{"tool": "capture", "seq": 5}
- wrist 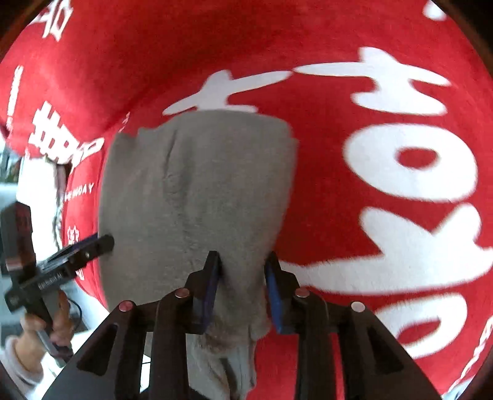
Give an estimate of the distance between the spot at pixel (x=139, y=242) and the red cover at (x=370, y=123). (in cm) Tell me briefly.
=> The distance is about 22.1 cm.
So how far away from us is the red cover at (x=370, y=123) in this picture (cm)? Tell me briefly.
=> I'd say 11.5 cm.
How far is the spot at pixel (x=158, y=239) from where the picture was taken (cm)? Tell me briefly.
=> Close to 14.2 cm.
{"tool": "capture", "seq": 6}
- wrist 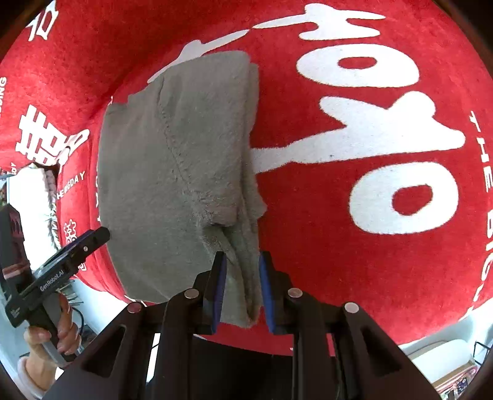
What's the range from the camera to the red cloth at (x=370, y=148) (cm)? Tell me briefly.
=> The camera is 12.2 cm from the red cloth at (x=370, y=148).
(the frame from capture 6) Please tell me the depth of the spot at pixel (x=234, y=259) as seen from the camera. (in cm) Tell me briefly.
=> The spot at pixel (x=234, y=259) sits about 13.5 cm away.
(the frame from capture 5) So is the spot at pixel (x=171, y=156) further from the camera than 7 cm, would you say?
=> Yes.
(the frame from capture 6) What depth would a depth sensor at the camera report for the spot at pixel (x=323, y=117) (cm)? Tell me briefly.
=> It's about 13.6 cm away.
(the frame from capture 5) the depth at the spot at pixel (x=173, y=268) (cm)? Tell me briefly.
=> The camera is 13.4 cm from the spot at pixel (x=173, y=268).
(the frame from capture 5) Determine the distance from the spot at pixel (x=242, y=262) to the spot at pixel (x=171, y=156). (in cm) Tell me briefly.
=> My estimate is 10.3 cm.
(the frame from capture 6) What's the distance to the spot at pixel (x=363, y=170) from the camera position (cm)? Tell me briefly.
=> About 12.6 cm from the camera.
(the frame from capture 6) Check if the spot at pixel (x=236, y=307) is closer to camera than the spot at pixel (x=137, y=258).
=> Yes.
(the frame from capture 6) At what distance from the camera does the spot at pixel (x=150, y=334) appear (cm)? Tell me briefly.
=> Roughly 6.2 cm from the viewpoint.
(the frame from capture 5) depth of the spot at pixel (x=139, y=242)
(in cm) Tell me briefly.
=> I'd estimate 15.1 cm.
